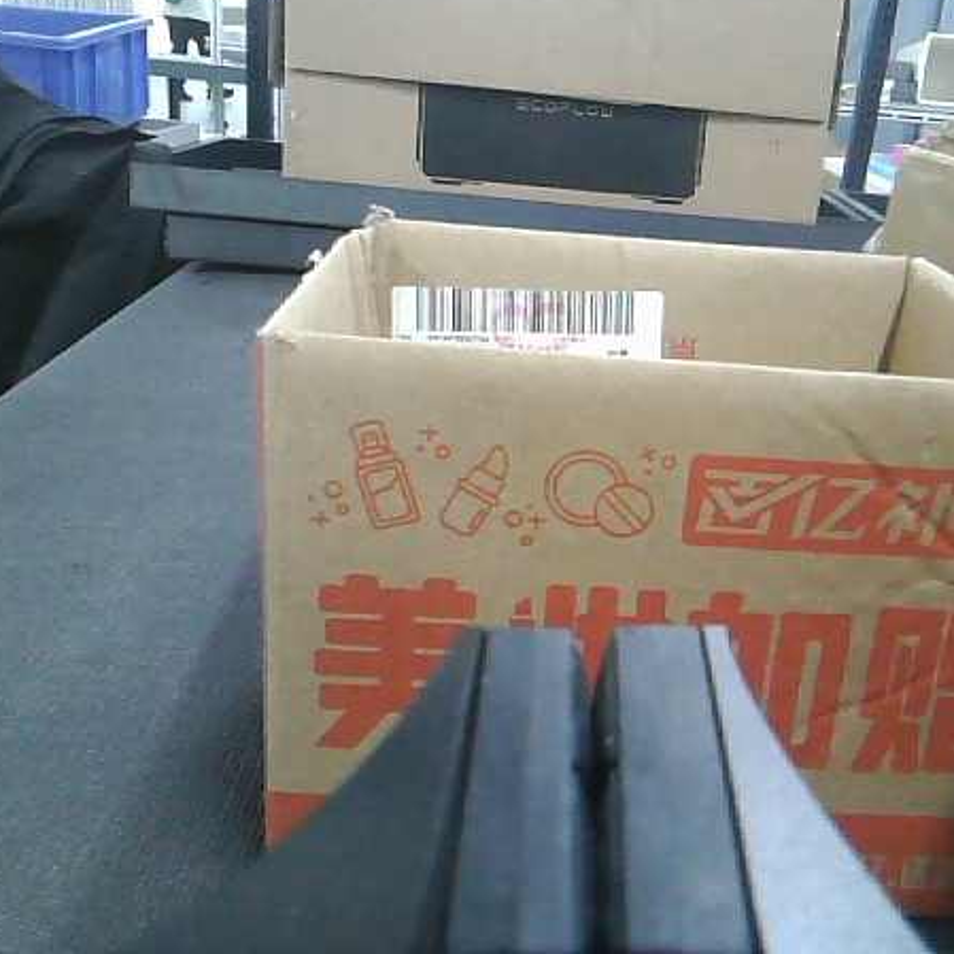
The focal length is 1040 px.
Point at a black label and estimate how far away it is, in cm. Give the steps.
Pixel: (561, 143)
Edge pixels: (420, 130), (699, 155)
Span in the image = √((699 − 420)² + (155 − 130)²) = 280 px
Actual span ≈ 24.4 cm
Distance from the camera = focal length × actual span / span in the image = 1040 × 24.4 / 280 = 90.6 cm
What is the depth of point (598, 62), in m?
0.890
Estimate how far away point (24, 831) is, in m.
0.295
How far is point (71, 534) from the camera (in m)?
0.455
